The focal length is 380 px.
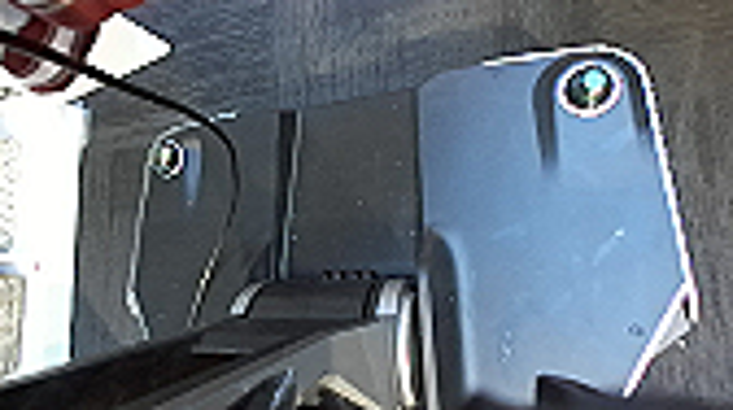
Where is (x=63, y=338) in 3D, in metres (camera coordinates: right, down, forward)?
(-0.716, 0.318, 0.925)

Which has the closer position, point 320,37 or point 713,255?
point 713,255

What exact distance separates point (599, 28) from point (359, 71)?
42.4cm

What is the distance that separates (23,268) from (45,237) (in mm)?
82

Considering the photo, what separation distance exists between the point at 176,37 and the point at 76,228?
1.819 feet

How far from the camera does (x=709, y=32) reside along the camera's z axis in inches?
22.88

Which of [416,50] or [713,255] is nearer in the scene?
[713,255]

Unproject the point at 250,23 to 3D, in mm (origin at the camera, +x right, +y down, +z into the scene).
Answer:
(-241, -423, 871)

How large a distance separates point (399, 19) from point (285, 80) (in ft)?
0.875

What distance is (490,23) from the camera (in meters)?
0.695

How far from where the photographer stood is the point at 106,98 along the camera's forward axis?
3.255ft

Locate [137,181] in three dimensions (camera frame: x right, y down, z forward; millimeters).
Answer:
(-536, -67, 931)

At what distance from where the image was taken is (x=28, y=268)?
2.969 ft

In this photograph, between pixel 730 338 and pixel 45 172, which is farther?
pixel 45 172

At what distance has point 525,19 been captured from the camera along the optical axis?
0.676 m

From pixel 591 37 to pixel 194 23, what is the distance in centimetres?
85.4

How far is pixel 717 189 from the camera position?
0.565m

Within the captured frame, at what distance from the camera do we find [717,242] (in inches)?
22.00

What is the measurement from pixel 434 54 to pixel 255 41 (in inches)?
16.16

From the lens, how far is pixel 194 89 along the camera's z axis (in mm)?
902

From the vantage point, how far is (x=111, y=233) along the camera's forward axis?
93.6 cm
